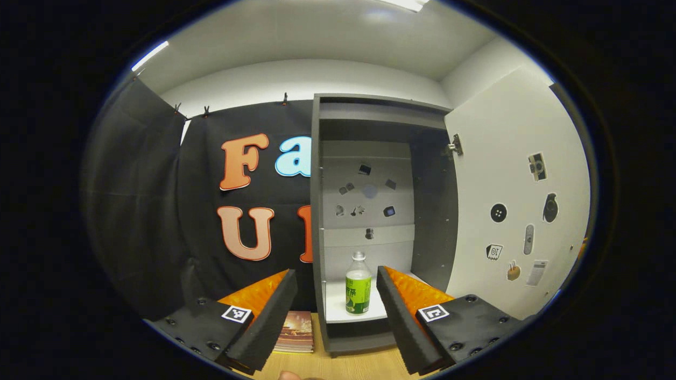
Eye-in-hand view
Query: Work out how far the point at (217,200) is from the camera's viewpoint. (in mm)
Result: It's 773 mm away.
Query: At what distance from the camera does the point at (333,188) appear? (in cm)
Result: The camera is 66.0 cm from the point at (333,188).
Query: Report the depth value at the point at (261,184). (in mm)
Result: Close to 806 mm.
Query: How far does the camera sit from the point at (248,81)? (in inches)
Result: 43.3 in from the camera.
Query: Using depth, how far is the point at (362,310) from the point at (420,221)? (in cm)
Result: 42.1 cm
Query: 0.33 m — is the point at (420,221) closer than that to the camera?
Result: No
